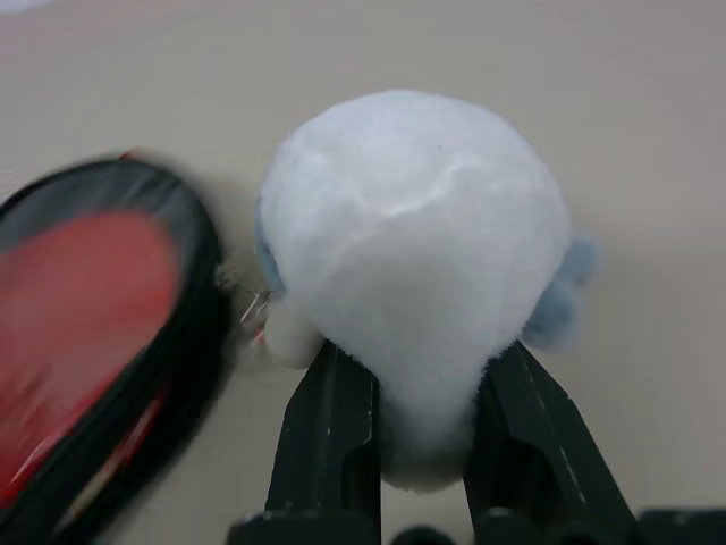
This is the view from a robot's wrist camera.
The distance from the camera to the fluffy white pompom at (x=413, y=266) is 5.9 cm.
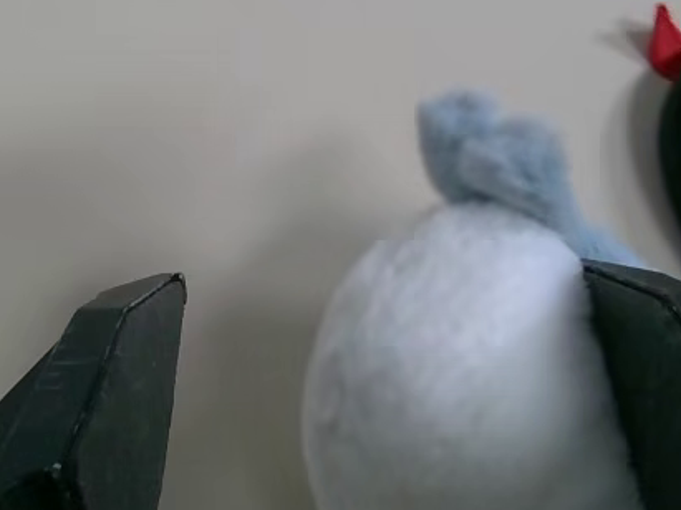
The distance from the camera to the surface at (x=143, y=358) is 8.1 cm.
